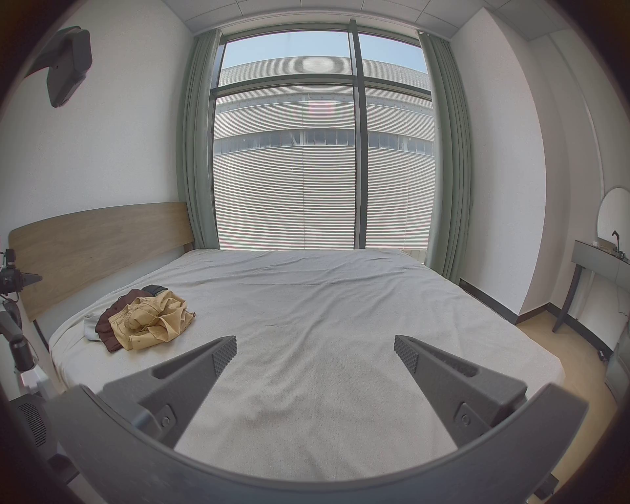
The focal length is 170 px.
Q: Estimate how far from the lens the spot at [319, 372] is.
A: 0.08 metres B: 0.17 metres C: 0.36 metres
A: C: 0.36 metres
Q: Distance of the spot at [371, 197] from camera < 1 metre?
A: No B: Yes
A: A: No
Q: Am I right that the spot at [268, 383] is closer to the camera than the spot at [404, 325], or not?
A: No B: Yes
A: B: Yes
